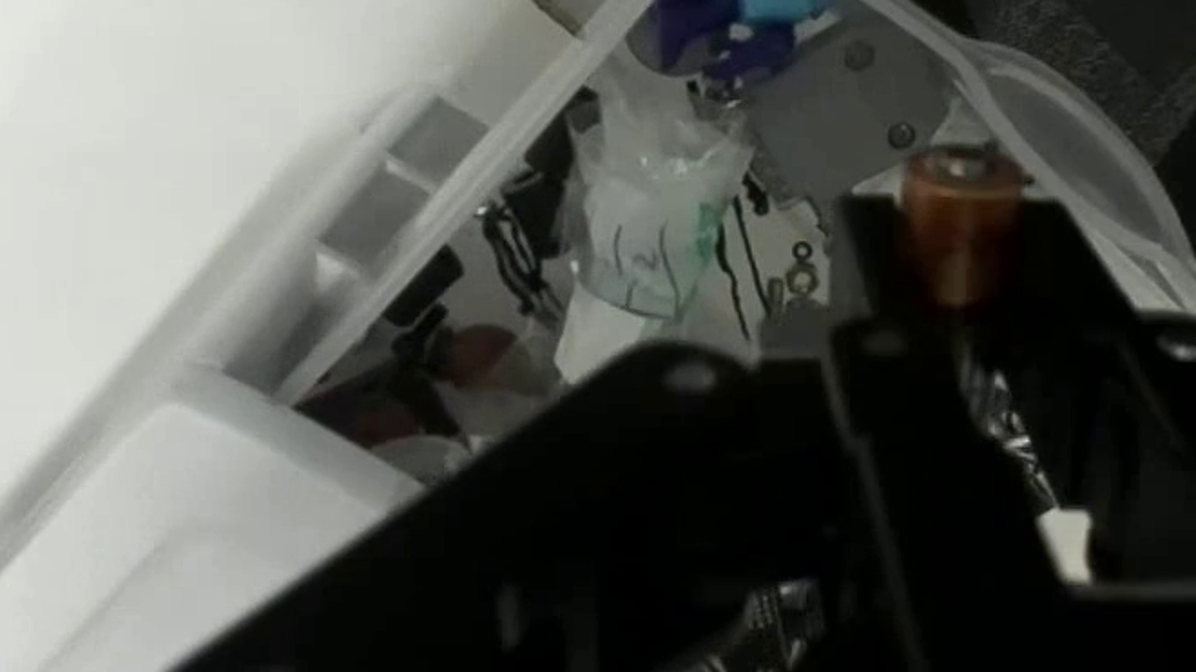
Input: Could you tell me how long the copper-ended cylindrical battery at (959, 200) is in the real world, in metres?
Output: 0.019 m
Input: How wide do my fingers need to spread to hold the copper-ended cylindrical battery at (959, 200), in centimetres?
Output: 1.2 cm
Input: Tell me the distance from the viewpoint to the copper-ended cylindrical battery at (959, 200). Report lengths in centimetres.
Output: 15.1 cm
